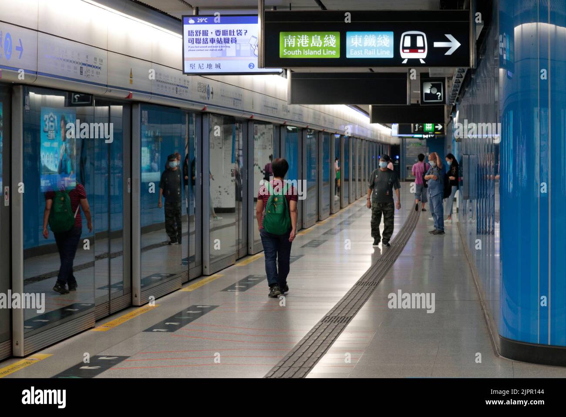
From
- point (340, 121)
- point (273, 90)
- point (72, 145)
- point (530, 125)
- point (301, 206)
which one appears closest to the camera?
point (530, 125)

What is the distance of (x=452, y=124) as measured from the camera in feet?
76.0

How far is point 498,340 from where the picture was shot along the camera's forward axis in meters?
5.87

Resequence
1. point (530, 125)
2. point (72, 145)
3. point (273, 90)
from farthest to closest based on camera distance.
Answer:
point (273, 90), point (72, 145), point (530, 125)

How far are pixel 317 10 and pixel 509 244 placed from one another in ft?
9.81

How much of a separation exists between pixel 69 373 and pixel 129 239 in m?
2.78

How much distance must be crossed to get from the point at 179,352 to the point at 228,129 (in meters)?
5.69

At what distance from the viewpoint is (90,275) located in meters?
6.64

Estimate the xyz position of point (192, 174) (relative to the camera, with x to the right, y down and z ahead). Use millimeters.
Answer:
(-1206, -450, 9617)

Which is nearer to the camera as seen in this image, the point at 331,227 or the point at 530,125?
the point at 530,125

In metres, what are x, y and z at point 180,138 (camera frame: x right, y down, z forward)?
(-1.29, -0.87, 9.05)

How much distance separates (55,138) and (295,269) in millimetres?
5129

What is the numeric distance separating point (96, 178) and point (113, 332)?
4.90 ft

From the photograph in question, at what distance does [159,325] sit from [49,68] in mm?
2597

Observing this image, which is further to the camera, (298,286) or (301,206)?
(301,206)

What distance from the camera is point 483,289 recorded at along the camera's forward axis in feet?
25.9

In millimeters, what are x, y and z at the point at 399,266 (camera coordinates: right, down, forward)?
(1726, 865, 10719)

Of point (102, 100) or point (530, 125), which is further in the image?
point (102, 100)

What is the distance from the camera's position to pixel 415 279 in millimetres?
9484

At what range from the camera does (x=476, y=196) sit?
913 cm

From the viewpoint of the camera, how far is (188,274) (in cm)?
956

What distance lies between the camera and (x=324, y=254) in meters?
12.3

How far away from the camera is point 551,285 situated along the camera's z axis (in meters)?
5.34
